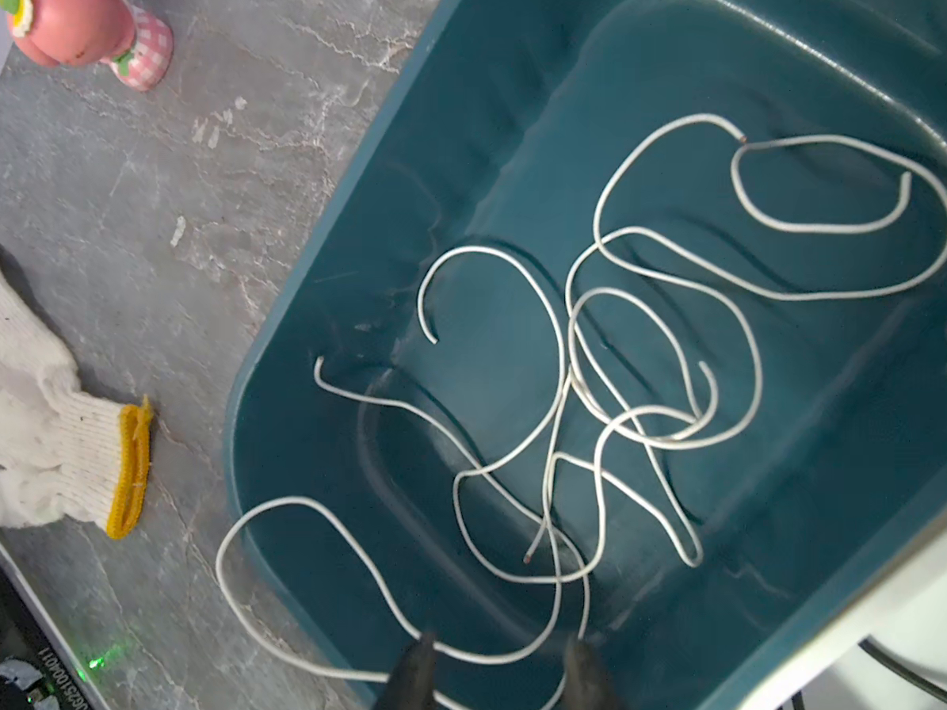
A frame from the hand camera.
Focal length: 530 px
Q1. Would a gripper nudging the pink toy at [82, 17] straight to the image's vertical midline push it left or right?
A1. right

Q2. Suppose a camera move to centre the white knit glove at [16, 403] is too small. Which side of centre will the white knit glove at [16, 403] still be on, left or right?
A2. left

Q3. After a horizontal flip (left swapped with right), which half of the image would the white knit glove at [16, 403] be in, left or right?
A3. right

